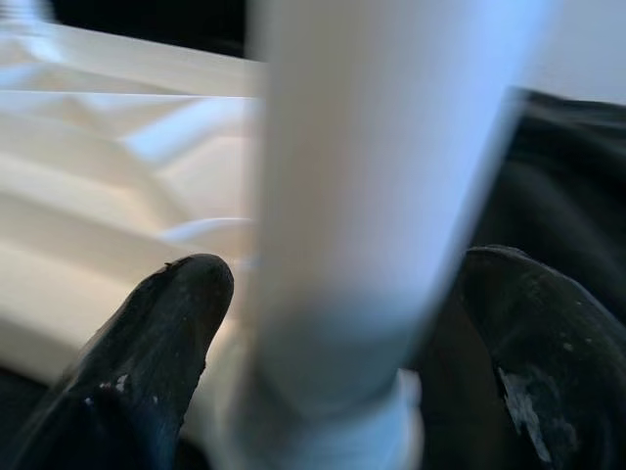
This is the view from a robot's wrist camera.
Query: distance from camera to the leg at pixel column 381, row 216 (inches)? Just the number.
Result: 2.5
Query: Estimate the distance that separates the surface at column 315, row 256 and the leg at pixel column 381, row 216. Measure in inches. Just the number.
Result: 0.5
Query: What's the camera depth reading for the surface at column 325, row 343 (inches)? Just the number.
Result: 3.0
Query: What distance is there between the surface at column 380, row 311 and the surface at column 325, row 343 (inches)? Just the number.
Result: 0.5
